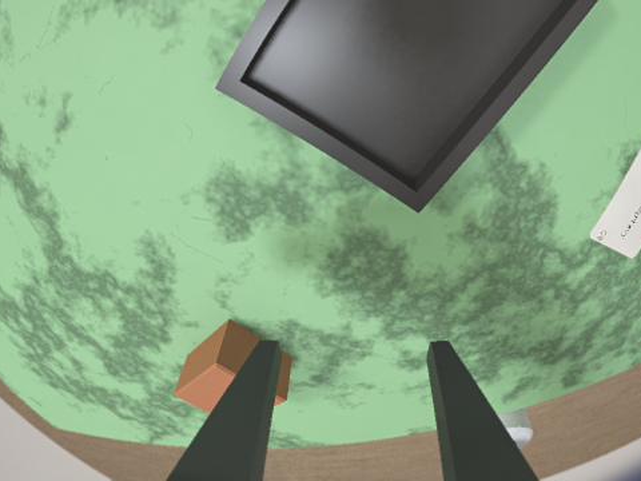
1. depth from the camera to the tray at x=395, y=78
about 11.8 centimeters
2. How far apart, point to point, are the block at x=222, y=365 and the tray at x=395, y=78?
about 16.0 centimeters
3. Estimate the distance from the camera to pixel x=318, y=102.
about 12.6 centimeters
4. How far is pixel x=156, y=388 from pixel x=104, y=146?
about 20.9 centimeters
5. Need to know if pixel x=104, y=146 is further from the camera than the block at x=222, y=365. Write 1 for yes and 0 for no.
0
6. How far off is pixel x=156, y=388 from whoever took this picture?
about 25.9 centimeters
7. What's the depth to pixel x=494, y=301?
about 18.2 centimeters
